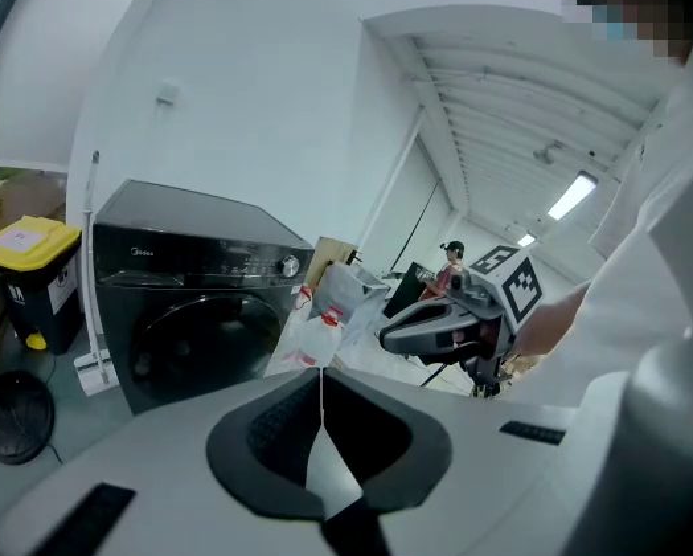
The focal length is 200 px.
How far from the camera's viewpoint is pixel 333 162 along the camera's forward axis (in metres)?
1.400

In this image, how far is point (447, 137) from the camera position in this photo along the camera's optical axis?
2.322 m

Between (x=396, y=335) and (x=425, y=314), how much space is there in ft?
0.236

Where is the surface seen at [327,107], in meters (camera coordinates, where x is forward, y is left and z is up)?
(1.100, 0.100, 1.149)

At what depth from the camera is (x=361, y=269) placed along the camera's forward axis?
7.022 ft

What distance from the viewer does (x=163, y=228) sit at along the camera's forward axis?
0.966 ft

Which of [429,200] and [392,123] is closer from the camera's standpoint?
[392,123]

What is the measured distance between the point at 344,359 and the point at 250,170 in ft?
6.018

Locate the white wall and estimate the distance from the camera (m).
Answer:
(270, 110), 0.872 m

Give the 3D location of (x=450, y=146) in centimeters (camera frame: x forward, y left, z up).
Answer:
(252.8, -158.8, 193.3)

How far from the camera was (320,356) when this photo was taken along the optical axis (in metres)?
1.180

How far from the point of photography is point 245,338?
0.607 metres

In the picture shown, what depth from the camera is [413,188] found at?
2801mm

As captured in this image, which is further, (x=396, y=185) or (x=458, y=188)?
(x=458, y=188)

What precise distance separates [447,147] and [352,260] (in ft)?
7.588

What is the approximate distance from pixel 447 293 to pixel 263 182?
1221 millimetres

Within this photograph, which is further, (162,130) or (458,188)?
(458,188)

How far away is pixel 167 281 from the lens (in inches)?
13.19
